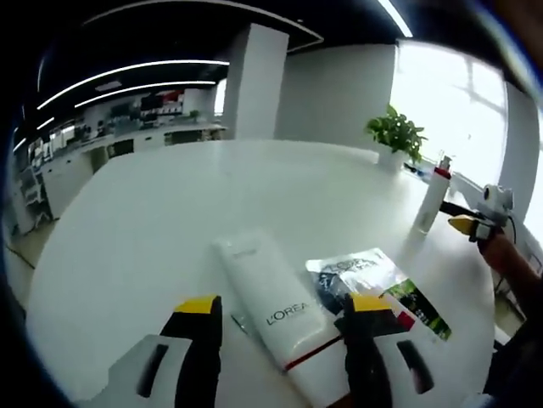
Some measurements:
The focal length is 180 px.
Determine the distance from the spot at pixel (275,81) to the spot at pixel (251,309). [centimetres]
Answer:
I'd say 318.7 centimetres.
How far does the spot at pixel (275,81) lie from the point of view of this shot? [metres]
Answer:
Its depth is about 2.377 metres.
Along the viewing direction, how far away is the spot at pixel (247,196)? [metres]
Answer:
Estimated at 0.307 metres.
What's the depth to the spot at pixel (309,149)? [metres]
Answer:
0.864 metres, roughly.
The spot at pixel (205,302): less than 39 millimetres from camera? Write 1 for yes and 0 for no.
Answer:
0
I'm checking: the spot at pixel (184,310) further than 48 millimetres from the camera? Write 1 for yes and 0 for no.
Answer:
1
